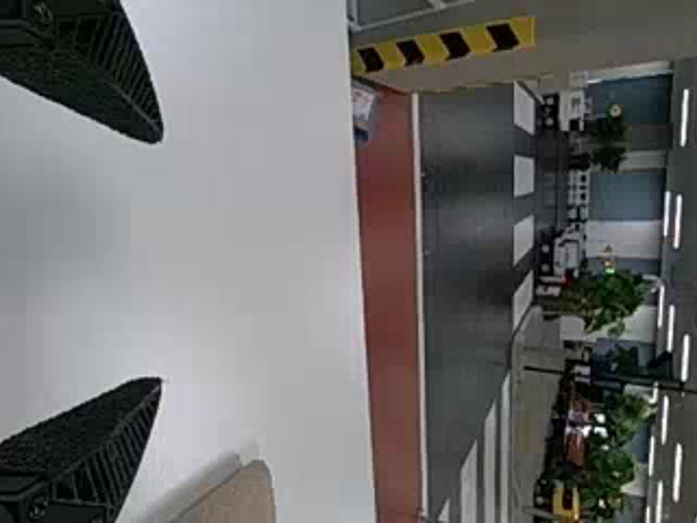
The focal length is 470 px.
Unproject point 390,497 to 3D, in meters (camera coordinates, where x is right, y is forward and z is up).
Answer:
(0.258, 2.850, -1.432)

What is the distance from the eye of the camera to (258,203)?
375mm

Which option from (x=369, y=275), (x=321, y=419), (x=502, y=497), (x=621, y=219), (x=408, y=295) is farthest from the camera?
(x=621, y=219)

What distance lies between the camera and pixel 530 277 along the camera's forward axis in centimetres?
763.2

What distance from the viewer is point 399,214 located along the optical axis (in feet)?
9.25

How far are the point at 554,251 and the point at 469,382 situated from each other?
18.022 feet

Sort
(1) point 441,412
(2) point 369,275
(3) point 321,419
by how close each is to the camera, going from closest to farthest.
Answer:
(3) point 321,419 < (2) point 369,275 < (1) point 441,412

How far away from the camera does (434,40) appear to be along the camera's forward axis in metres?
1.93

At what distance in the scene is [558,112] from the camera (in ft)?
28.41

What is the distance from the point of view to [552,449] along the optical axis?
9980 millimetres

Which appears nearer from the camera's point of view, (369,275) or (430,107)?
(369,275)

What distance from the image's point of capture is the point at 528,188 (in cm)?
726.3

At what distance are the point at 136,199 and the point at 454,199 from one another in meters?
3.69

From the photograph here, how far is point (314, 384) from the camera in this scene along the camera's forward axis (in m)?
0.46

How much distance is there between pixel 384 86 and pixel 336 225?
2.29 metres

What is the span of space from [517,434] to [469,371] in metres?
3.04

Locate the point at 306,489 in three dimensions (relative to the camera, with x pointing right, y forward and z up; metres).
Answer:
(-0.041, 0.455, -0.220)

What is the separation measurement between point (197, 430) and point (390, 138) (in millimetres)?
2497

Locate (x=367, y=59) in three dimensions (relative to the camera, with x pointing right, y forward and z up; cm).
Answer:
(8.4, 210.6, 90.4)

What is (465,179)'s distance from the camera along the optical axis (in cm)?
404.9

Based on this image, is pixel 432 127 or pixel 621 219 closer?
pixel 432 127

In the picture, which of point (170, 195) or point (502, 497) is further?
point (502, 497)

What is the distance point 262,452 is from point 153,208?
22.2cm
